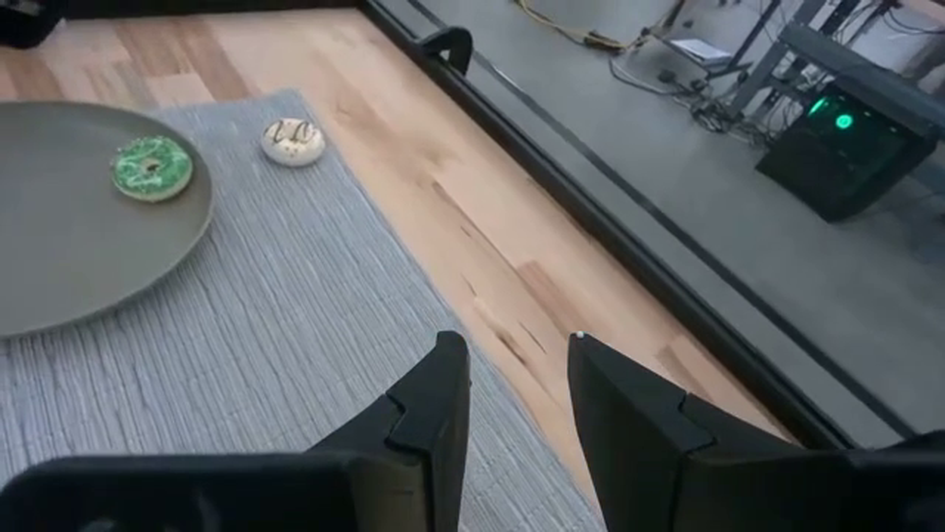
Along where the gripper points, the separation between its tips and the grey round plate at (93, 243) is 19.0 cm.
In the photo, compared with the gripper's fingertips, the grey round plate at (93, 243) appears higher.
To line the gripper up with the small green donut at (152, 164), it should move 23.4 cm to the left and 0.7 cm up.
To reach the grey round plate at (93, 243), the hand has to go left.
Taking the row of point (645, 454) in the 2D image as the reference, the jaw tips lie above it.
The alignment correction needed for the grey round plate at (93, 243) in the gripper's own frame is 25.2 cm to the left and 3.5 cm down.
